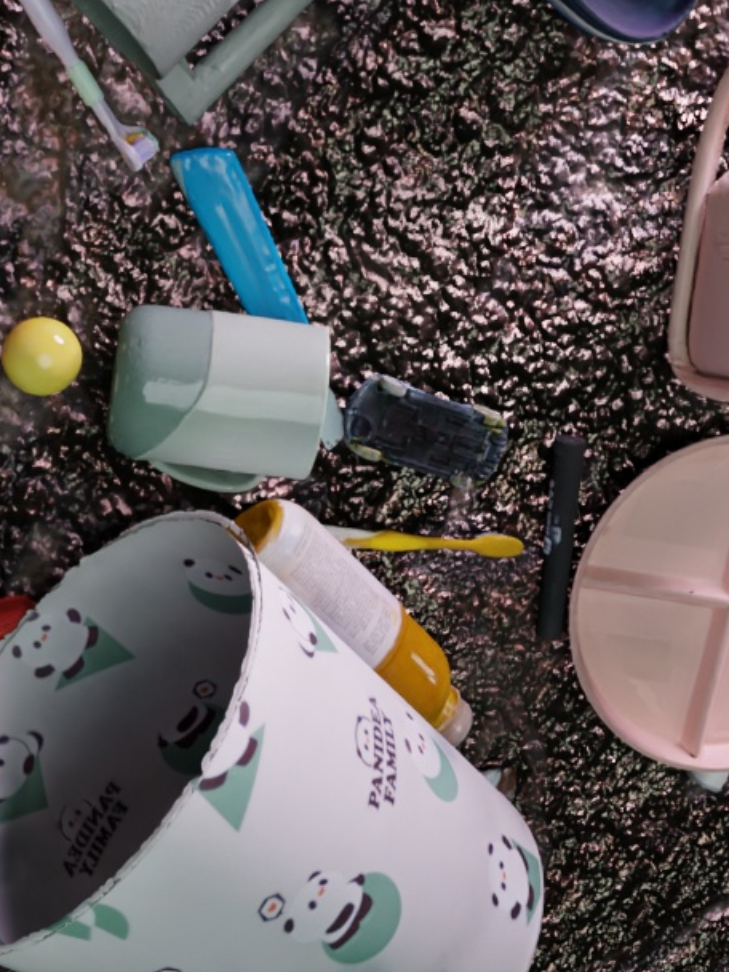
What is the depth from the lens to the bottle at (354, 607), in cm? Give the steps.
Edges: (251, 506), (471, 725)
True span across the line of sight ≈ 17.8 cm
Span in pixels = sqrt((471 - 251)^2 + (725 - 506)^2) = 310 px
Focal length ≈ 1470 px
Distance = focal length * true span / span in pixels = 1470 * 17.8 / 310 = 84.4 cm
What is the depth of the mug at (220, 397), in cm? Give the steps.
Edges: (110, 397), (330, 397)
True span across the line of sight ≈ 11.7 cm
Span in pixels = 330 - 110 = 220 px
Distance = focal length * true span / span in pixels = 1470 * 11.7 / 220 = 78.2 cm
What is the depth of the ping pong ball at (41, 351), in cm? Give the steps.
Edges: (0, 356), (82, 356)
True span across the line of sight ≈ 4.2 cm
Span in pixels = 82 - 0 = 82 px
Distance = focal length * true span / span in pixels = 1470 * 4.2 / 82 = 75.3 cm
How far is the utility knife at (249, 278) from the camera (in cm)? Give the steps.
Edges: (192, 148), (338, 443)
True span across the line of sight ≈ 18.1 cm
Span in pixels = sqrt((338 - 192)^2 + (443 - 148)^2) = 329 px
Distance = focal length * true span / span in pixels = 1470 * 18.1 / 329 = 80.9 cm
